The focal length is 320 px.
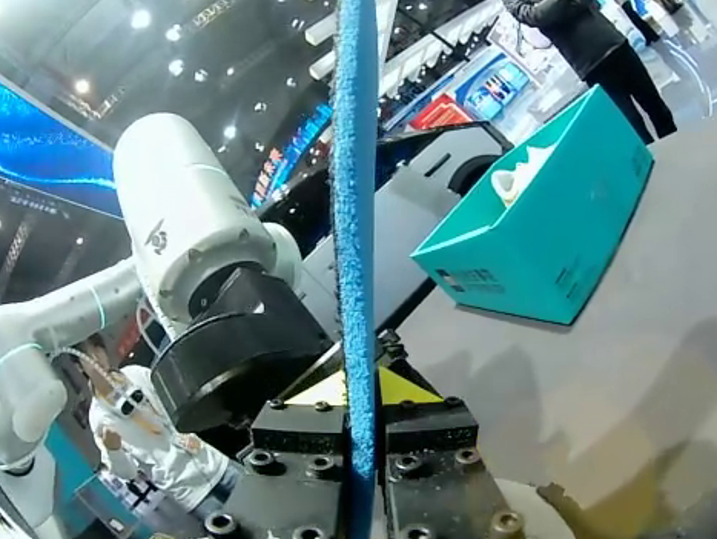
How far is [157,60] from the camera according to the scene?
3563 mm

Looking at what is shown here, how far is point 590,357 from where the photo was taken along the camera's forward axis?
0.749 ft

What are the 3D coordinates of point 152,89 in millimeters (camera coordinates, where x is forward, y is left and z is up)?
(3905, 3373, 2854)

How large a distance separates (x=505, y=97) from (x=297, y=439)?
23.644 feet

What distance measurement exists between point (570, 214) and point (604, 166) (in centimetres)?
9.5

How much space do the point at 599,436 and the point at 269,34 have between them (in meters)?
6.43

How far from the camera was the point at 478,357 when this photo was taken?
41.2 cm

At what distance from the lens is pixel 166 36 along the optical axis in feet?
10.96

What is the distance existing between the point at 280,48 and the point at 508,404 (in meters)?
6.63

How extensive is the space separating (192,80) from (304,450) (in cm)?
602.9

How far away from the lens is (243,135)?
6.00 meters

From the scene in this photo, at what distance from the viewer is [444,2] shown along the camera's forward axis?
5650 mm

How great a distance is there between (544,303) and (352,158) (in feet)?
1.04

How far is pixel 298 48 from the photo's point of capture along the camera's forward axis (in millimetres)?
5296

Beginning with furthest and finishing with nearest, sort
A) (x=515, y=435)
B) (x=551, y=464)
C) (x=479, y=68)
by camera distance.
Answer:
(x=479, y=68), (x=515, y=435), (x=551, y=464)

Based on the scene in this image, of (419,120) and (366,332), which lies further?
(419,120)

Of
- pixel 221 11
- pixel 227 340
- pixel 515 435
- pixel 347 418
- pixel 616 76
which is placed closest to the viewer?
pixel 347 418

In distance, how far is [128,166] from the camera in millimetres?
210

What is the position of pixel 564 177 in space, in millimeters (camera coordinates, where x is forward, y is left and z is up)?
(284, -217, 95)

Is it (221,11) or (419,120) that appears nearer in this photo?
(221,11)

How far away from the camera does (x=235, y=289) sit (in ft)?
0.56

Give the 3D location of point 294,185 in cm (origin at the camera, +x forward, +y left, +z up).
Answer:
(257.3, 53.2, 69.0)

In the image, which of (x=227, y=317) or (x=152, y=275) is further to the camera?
(x=152, y=275)
